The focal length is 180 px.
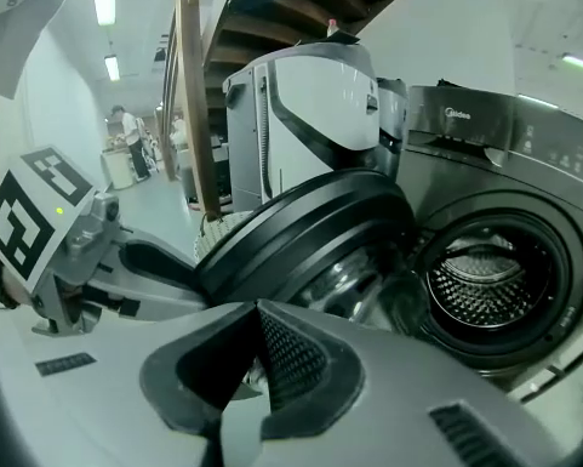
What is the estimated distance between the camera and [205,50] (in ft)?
2.614

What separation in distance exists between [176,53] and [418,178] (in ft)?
5.416

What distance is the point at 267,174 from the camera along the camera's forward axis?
0.721 m

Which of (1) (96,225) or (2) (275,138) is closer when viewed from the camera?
(1) (96,225)

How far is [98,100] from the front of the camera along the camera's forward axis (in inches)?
67.06

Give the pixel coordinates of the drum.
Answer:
[486, 288]

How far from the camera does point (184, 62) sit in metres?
0.828

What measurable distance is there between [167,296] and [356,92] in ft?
2.365

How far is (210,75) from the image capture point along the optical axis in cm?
105.6

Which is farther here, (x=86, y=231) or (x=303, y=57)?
(x=303, y=57)

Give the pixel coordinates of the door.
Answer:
(303, 221)

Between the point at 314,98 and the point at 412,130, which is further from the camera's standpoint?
the point at 314,98

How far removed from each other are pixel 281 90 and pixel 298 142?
0.650 feet

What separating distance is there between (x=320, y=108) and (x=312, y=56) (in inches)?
7.11

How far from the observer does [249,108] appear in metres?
0.624

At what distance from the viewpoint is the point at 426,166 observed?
1.082 feet

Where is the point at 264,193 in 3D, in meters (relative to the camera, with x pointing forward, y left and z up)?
(0.771, 0.113, 0.172)

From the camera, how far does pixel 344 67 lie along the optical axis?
0.463m

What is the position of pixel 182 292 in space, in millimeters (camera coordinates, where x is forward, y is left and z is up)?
(135, 89, -52)
